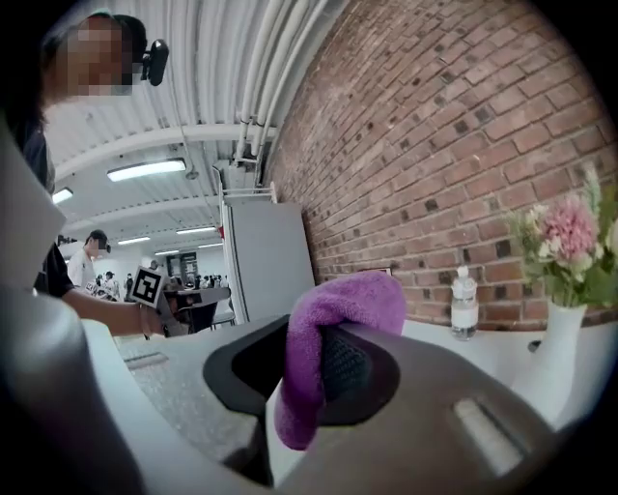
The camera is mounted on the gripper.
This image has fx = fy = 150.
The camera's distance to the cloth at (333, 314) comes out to 8 centimetres.
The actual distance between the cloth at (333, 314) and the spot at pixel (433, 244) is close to 51 centimetres.
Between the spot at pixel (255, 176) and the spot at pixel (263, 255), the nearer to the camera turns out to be the spot at pixel (263, 255).
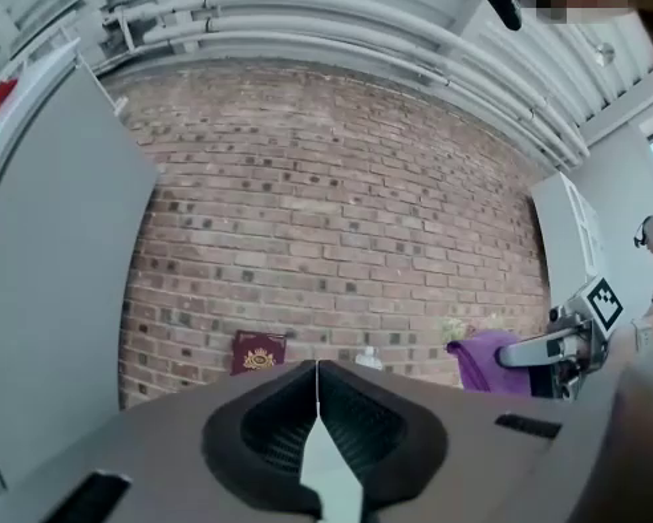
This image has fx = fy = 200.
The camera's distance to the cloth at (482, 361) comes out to 20 centimetres.
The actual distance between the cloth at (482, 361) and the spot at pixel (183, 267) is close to 82 centimetres.
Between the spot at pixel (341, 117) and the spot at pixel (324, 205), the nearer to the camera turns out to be the spot at pixel (324, 205).
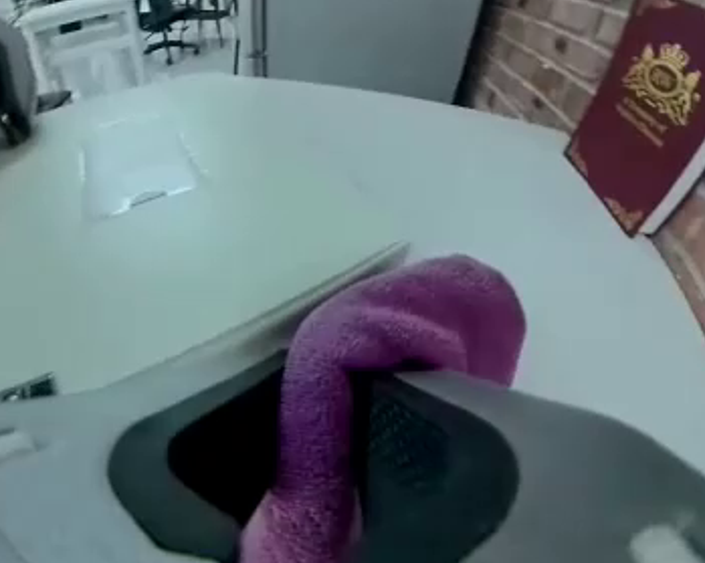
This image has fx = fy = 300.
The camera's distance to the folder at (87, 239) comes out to 17 centimetres.
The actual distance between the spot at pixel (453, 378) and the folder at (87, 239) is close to 24 centimetres.
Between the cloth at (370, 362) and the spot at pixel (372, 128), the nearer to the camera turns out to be the cloth at (370, 362).
